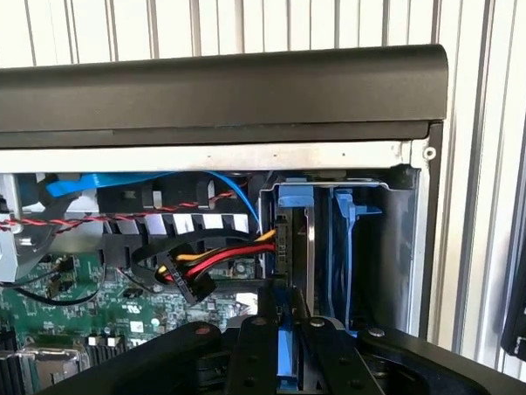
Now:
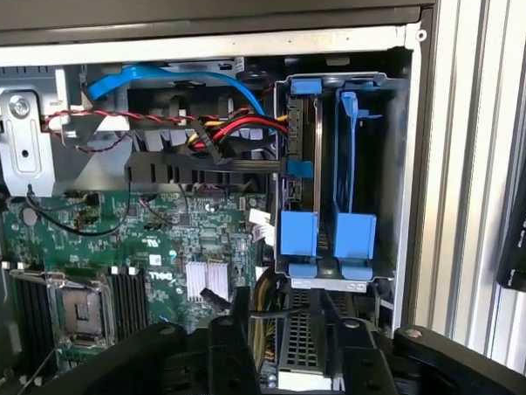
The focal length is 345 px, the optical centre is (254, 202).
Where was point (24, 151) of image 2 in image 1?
out of view
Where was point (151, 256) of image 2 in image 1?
[132, 323]
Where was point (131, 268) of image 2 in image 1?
[110, 339]
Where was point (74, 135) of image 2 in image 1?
[29, 242]
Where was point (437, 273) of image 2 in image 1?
[437, 337]
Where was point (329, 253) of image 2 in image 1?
hidden
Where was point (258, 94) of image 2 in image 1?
[242, 180]
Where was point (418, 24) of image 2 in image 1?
[425, 141]
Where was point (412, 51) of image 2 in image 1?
[419, 169]
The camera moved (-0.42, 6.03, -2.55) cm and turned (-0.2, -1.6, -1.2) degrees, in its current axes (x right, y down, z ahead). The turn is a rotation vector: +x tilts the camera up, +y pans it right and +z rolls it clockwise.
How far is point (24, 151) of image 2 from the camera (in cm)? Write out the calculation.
Match in image 1: out of view, so can't triangulate
Depth by eye ~ 28.5 cm
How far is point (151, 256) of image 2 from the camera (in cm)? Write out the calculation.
Match in image 1: (132, 323)
Lens distortion: small
Without the rotation = (132, 323) rotated by (0.2, 1.6, 1.2) degrees = (140, 318)
Parallax in y = 318 - 256 = 62 px
Pixels from centre = 318 - 202 = 116 px
Depth = (focal length * move down - pixels from centre * move ahead) / parallax = (345 * 6.03 - 116 * (-2.55)) / 62 = (2080.35 - (-295.8)) / 62 = 2376.15 / 62 = 38.3 cm
